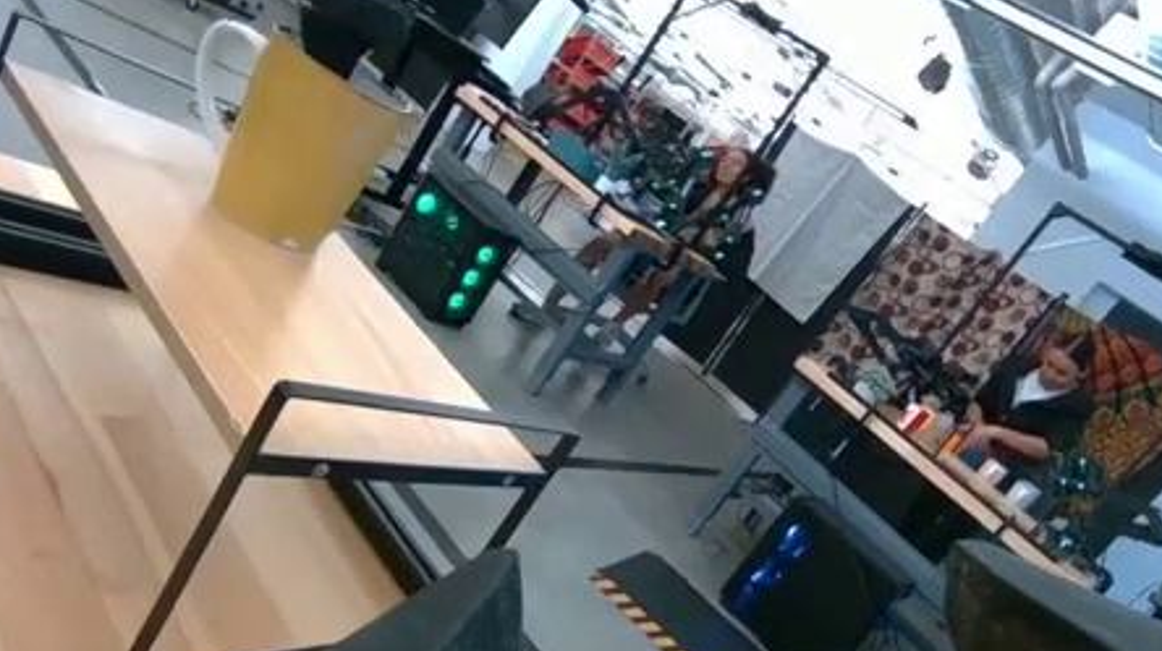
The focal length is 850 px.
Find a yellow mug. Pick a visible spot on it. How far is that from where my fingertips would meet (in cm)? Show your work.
Where the fingertips would meet: at (724, 581), depth ≈ 10.9 cm
Yellow mug: at (317, 126), depth ≈ 53.4 cm
Ahead = object depth − fingertip depth = 53.4 − 10.9 = 42.5 cm
Right of the fingertips ≈ -21.5 cm
Down from the fingertips ≈ -21.4 cm
Total distance = √(ahead² + right² + down²) = √(42.5² + (-21.5)² + (-21.4)²) = 52.2 cm
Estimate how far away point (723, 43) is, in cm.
400.3
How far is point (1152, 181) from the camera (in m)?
4.42
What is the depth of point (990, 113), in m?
4.79
